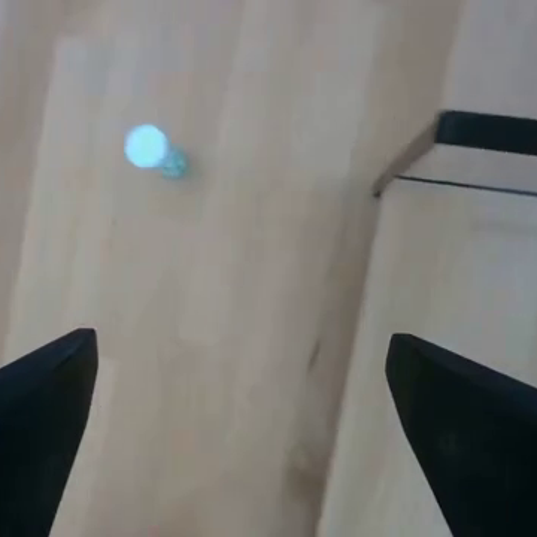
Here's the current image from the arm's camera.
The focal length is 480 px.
Before I do anything, I need to know how wide the white cap near (146,140) is. (Unit: millimeters) Digits only.
Answer: 28
